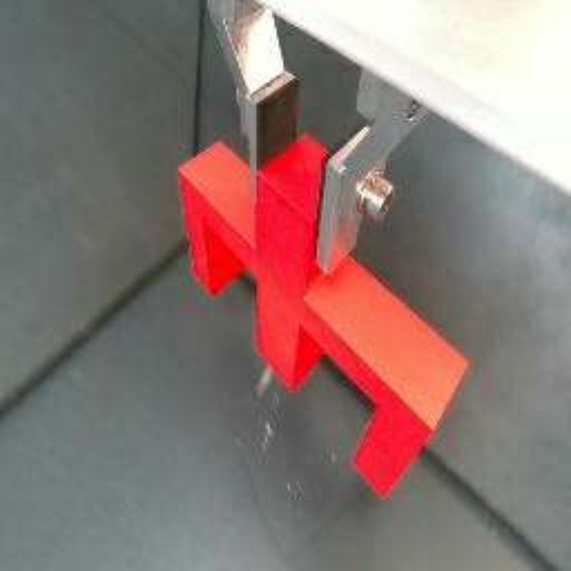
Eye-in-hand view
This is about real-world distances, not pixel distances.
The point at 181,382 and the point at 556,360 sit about twenty-three centimetres from each other.
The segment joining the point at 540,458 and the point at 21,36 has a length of thirty-nine centimetres.
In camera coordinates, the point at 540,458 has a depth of nineteen centimetres.
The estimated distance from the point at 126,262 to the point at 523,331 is twenty-seven centimetres.
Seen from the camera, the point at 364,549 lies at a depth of twenty centimetres.
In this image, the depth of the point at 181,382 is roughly twenty-five centimetres.
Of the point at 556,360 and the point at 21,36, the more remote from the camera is the point at 21,36.
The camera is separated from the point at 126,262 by twenty-eight centimetres.
